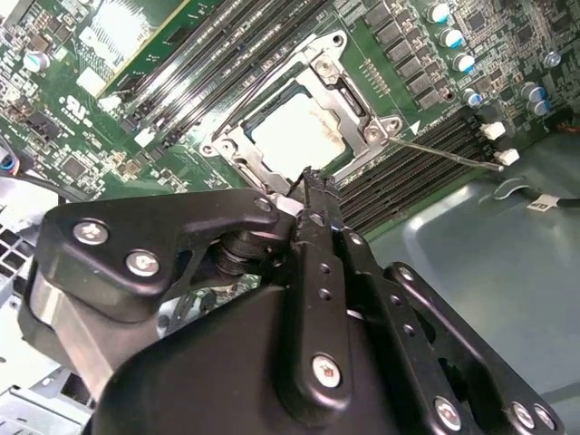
Please determine how far apart pixel 497,98 and pixel 446,178 are. In cm, please.
Answer: 5.2 centimetres
depth from camera for pixel 497,98
In cm, please.
Answer: 19.6 centimetres
Please report the distance between the lens and pixel 554,188. In cm, please.
Answer: 18.4 centimetres
